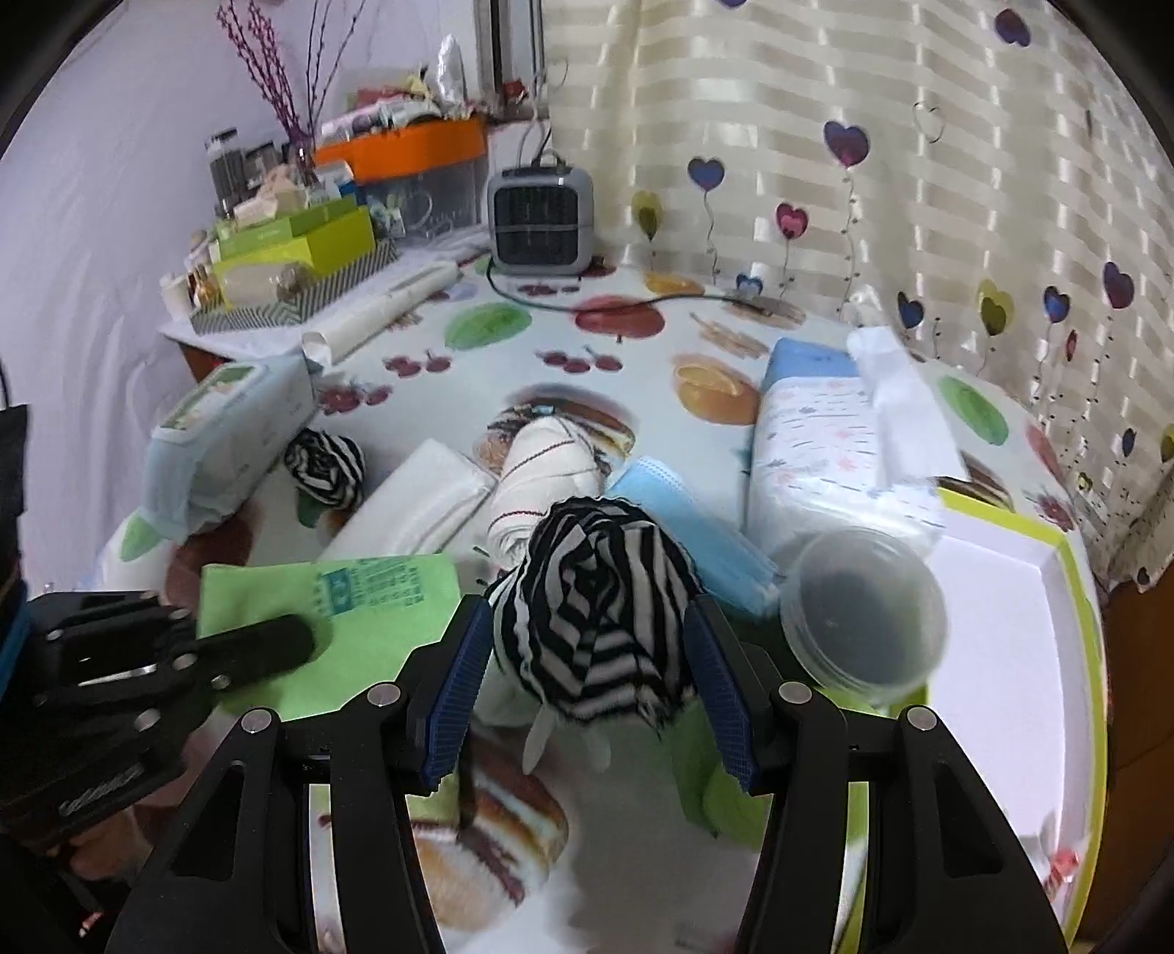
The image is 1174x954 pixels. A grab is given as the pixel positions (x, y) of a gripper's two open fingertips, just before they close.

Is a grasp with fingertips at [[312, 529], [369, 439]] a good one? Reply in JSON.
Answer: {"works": true}

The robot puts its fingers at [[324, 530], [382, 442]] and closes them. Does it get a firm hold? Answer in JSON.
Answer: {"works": true}

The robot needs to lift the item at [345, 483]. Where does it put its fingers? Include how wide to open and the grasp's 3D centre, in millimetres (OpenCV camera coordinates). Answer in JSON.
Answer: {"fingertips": [[293, 517], [367, 437]], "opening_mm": 75, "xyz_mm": [-158, -11, 252]}

